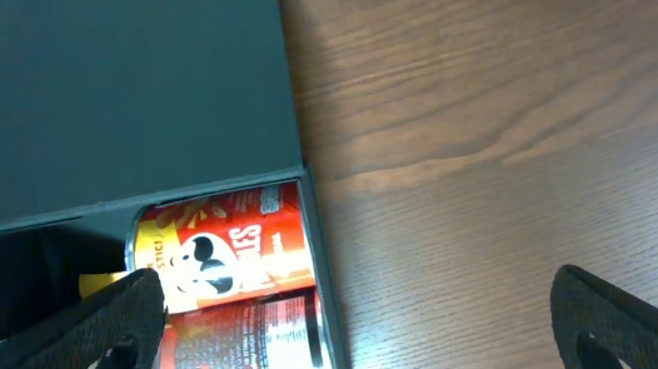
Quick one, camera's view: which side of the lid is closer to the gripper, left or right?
Right.
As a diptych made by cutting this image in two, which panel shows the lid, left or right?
Left.
